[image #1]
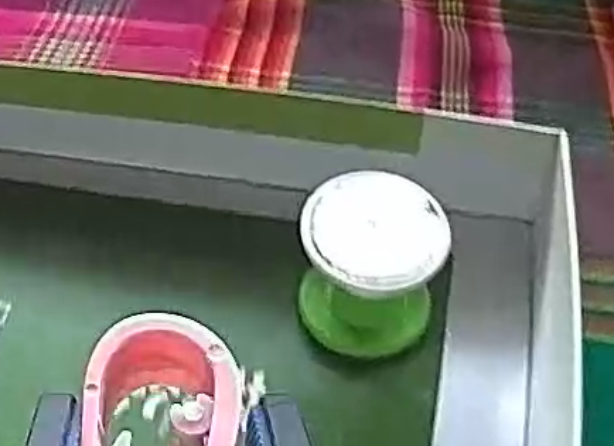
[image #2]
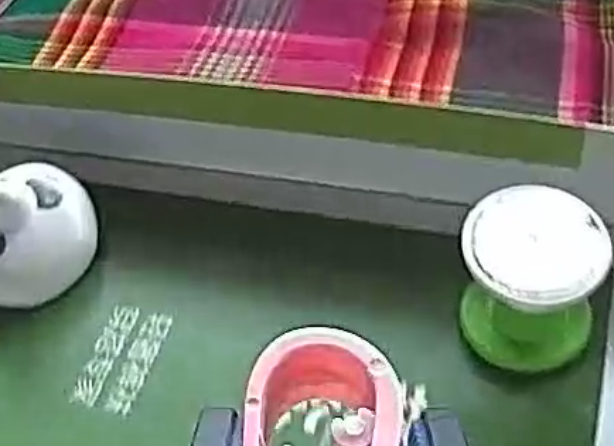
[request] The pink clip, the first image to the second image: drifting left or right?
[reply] right
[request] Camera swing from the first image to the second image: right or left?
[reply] left
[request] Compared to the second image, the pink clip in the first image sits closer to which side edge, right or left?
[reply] left
